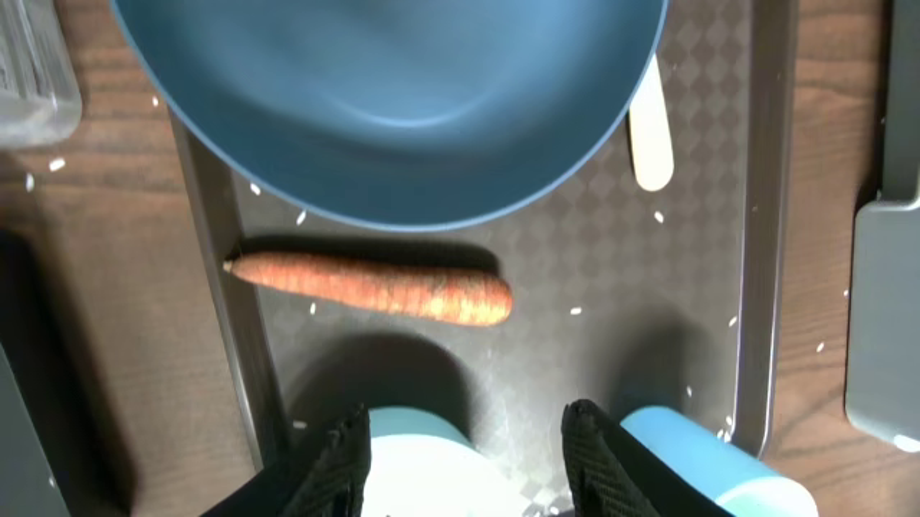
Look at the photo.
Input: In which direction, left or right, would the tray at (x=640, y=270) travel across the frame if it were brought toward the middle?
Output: Left.
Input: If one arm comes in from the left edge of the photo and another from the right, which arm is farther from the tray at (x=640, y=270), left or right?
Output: Left.
